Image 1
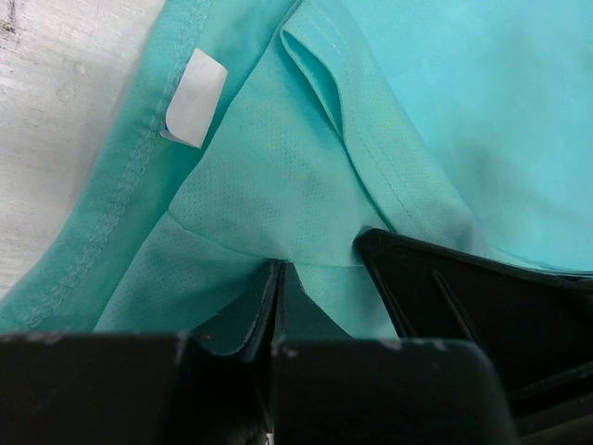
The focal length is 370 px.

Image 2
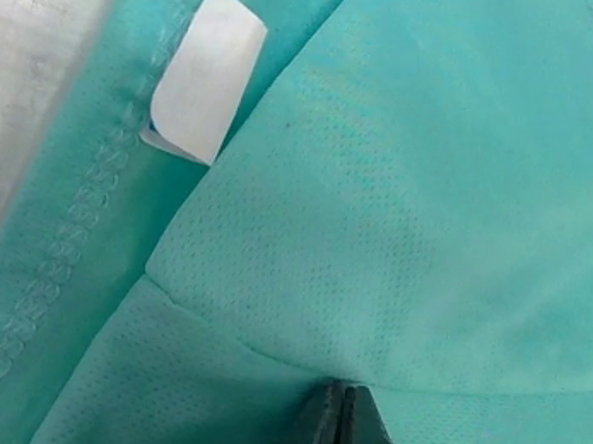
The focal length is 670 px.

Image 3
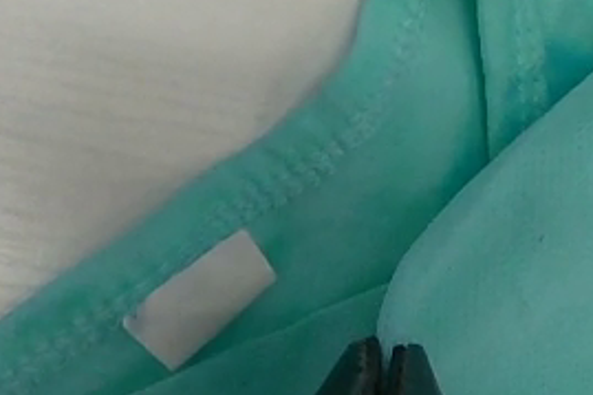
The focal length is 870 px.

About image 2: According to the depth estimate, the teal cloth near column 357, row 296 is 14.5 cm from the camera.
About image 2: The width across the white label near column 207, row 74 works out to 1.4 cm.
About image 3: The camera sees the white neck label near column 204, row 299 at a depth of 16.1 cm.
